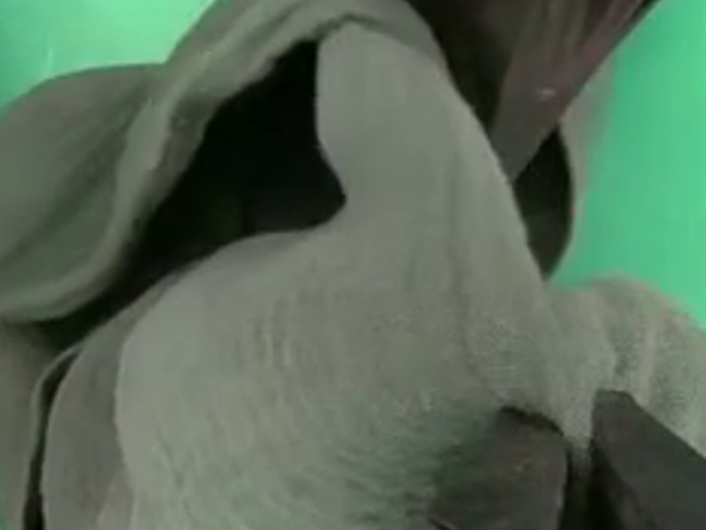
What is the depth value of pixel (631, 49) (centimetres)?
about 39.6cm
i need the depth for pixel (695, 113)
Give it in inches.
about 15.2in
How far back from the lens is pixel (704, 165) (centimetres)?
about 37.8cm
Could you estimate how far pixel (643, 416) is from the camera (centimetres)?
about 9.4cm
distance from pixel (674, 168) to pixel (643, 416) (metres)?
about 0.305m
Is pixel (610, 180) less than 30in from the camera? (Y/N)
Y
